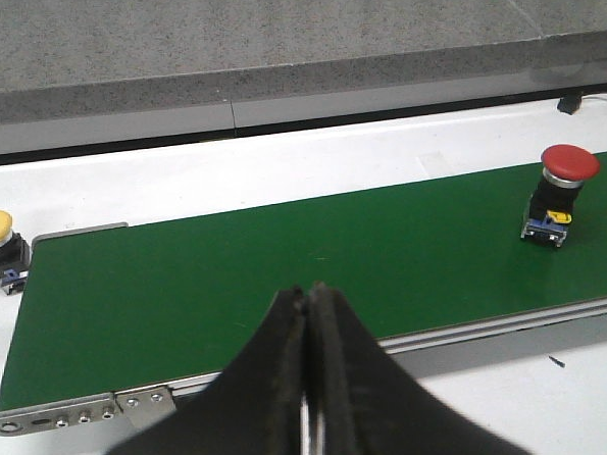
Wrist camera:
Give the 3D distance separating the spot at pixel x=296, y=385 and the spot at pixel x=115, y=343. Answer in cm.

30.9

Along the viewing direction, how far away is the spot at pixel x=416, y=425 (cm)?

6.6

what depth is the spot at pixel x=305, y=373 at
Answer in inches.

4.1

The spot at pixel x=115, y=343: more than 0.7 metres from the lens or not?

No

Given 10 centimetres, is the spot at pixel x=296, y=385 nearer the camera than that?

Yes

